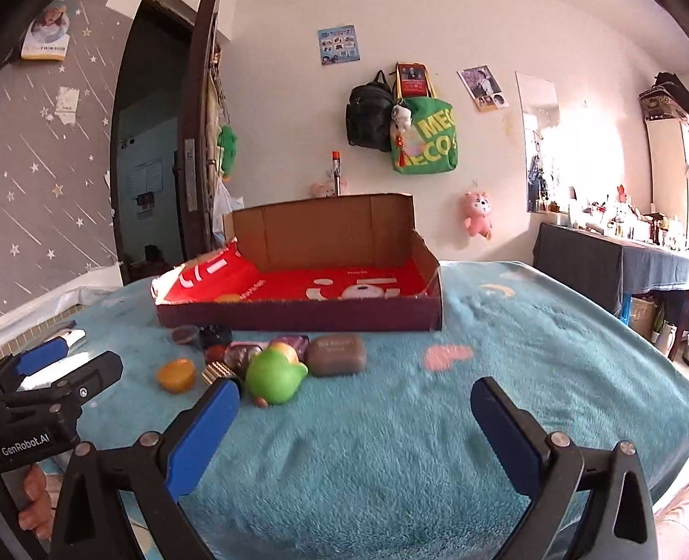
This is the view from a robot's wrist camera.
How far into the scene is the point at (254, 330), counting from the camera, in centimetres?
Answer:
30.7 cm
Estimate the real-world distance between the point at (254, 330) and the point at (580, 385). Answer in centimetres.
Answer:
33.1 cm
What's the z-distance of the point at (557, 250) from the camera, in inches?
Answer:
44.5 in
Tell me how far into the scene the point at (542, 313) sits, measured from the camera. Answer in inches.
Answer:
11.4 in
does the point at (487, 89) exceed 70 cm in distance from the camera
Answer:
yes
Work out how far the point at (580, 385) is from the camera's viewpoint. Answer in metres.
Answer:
0.154 m
